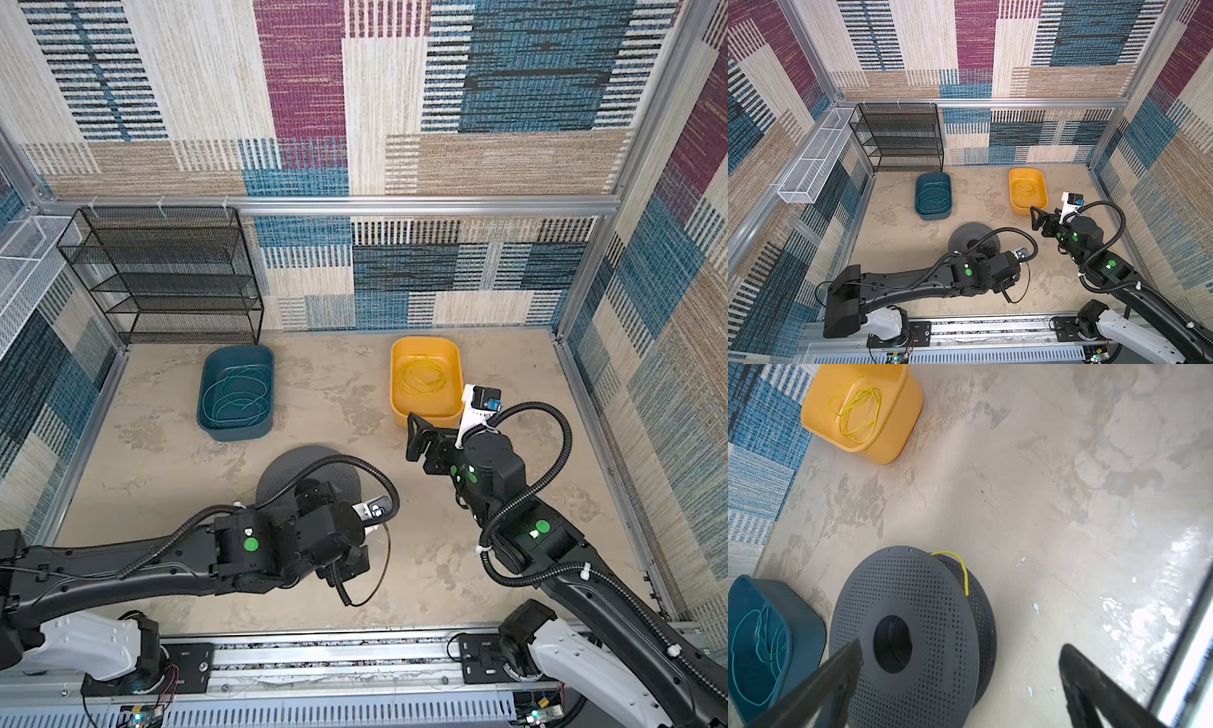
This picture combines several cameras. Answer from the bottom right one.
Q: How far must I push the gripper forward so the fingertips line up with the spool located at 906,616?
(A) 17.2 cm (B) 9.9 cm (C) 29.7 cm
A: B
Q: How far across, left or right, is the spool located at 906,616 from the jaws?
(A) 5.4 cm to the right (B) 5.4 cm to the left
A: B
